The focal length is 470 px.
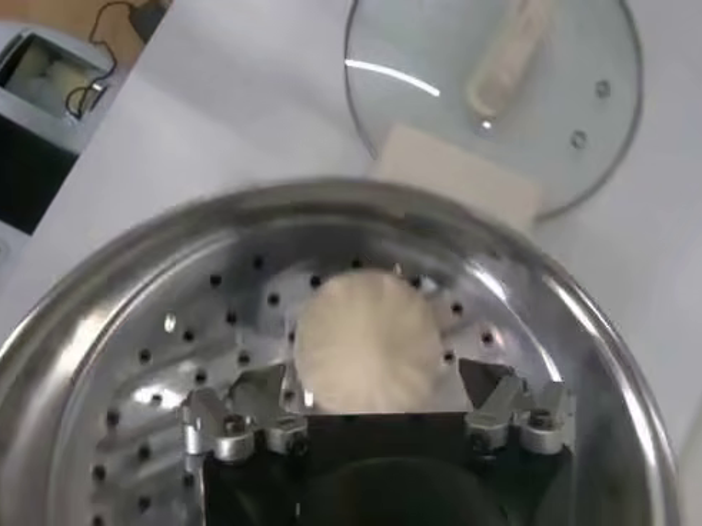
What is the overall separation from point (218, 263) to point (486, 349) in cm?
15.9

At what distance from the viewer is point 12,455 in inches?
8.16

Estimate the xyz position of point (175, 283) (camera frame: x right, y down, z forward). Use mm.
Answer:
(-95, 11, 257)

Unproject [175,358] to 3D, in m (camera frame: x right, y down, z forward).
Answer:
(-0.096, 0.052, 0.258)

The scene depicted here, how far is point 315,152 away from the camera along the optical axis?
0.42m

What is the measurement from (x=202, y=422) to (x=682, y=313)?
1.522 ft

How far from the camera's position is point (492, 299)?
0.844ft

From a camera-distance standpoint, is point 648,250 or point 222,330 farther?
point 648,250

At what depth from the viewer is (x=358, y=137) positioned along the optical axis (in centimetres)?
42.2

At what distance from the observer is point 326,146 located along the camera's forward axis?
420mm

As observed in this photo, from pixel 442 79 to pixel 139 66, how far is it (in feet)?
0.88

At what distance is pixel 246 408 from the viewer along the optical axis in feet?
0.52

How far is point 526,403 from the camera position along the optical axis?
163 mm

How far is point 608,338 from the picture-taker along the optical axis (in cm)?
20.7

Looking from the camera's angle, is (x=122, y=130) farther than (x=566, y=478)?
Yes

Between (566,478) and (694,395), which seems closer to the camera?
(566,478)

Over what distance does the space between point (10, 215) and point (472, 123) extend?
0.83 m

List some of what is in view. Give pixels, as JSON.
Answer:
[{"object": "baozi", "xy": [368, 342]}]
